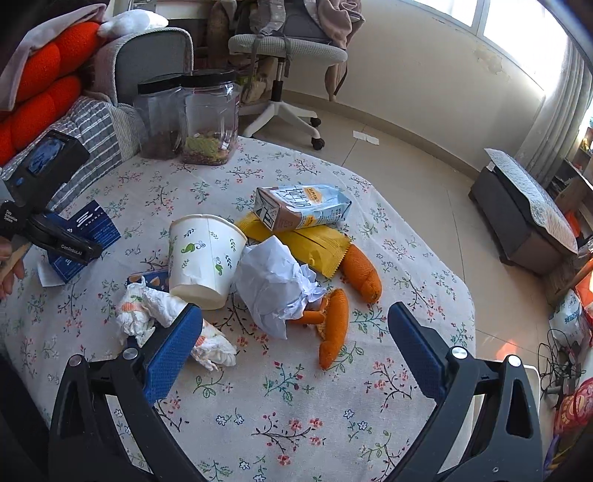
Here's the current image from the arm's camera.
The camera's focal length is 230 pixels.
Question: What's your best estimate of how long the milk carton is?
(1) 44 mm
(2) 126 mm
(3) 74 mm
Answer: 2

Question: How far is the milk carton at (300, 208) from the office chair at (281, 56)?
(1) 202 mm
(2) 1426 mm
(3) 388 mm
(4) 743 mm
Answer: 4

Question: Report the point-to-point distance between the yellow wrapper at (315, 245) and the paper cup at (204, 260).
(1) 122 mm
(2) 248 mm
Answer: 1

